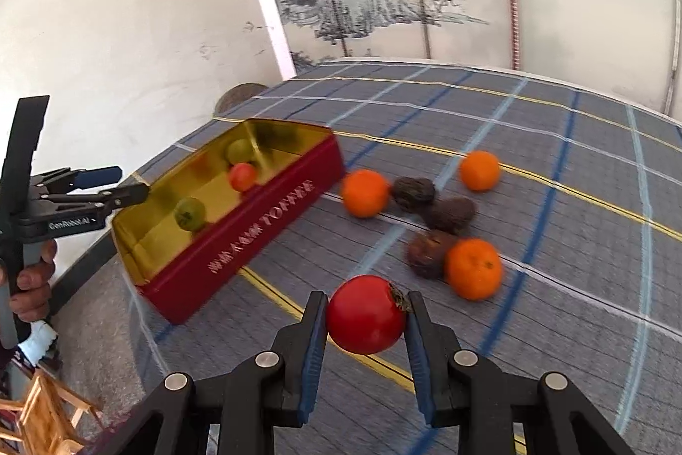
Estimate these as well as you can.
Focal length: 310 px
- Suppose we store range-from-camera for the red fruit at (367, 312) and the red tomato at (242, 176). Which gets the maximum of the two ranges, the red tomato at (242, 176) or the red fruit at (367, 312)?
- The red tomato.
- In a horizontally flipped copy of this image, which side of the red tomato at (242, 176) would the red fruit at (367, 312) be on, left or right?
- Left.
- On a slide of this picture viewed from its printed side, which way from the red fruit at (367, 312) is the red tomato at (242, 176), right or left?
- Left.
